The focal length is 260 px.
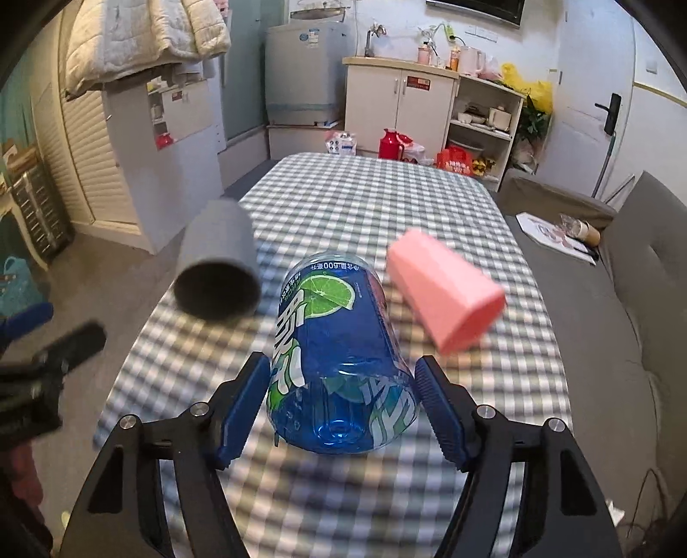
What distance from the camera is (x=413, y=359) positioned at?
192 millimetres

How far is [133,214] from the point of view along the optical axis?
0.879 m

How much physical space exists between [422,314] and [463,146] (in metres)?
1.862

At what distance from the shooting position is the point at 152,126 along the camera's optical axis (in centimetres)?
75.0

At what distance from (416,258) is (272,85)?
1.930 meters

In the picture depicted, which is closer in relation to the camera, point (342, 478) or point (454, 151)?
point (342, 478)

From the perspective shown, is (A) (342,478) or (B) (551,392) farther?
(B) (551,392)

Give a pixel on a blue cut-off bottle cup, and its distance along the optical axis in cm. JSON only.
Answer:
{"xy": [338, 351], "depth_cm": 10.1}

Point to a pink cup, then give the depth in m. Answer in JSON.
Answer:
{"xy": [446, 287], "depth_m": 0.168}

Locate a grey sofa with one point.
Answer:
[635,279]

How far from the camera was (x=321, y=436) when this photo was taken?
98 mm

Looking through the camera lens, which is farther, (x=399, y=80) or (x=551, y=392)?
(x=399, y=80)

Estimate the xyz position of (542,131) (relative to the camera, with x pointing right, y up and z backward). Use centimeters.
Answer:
(145.7, 115.0, -127.6)

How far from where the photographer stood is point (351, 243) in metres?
0.285

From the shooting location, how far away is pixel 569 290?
548mm

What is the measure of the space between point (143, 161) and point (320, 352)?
1.222 meters

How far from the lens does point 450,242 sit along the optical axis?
0.295 meters

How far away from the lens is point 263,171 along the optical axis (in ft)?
5.487

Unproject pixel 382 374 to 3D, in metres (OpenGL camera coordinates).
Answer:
(0.014, -0.032, -0.095)

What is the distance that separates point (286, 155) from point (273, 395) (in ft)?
6.697
